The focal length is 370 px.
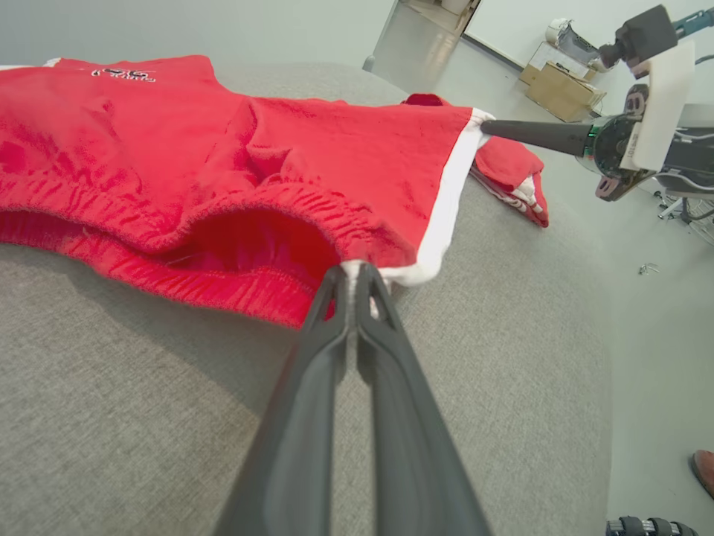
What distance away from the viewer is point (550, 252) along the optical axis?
368 millimetres

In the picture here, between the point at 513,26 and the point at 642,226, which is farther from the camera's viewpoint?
the point at 513,26

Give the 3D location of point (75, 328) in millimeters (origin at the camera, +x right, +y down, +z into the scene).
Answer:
(-108, 23, 132)

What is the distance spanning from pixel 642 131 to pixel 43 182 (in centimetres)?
33.8

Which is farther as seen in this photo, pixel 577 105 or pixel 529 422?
pixel 577 105

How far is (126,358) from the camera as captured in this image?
134 mm

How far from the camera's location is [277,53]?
78.4 cm

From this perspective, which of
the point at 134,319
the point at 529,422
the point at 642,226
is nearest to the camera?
the point at 134,319

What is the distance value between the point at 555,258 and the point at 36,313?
397mm

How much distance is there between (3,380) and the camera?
11.2 cm

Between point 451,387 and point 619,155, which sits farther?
point 619,155

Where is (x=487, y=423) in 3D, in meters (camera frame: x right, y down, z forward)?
(0.068, 0.081, 0.193)

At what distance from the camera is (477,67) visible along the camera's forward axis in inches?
122.33

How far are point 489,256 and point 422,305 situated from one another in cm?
10.9

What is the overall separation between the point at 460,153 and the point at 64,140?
0.866ft

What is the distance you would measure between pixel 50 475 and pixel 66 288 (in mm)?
71

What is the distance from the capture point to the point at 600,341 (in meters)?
0.32

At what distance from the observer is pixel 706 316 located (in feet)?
4.70

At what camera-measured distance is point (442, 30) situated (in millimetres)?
3656

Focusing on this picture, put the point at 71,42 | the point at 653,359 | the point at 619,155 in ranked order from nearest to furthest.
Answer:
the point at 619,155 < the point at 71,42 < the point at 653,359

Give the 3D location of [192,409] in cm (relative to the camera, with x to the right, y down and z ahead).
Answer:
(-6.1, 5.2, 13.3)

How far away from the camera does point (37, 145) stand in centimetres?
15.6

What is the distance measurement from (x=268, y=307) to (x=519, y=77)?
3823 mm
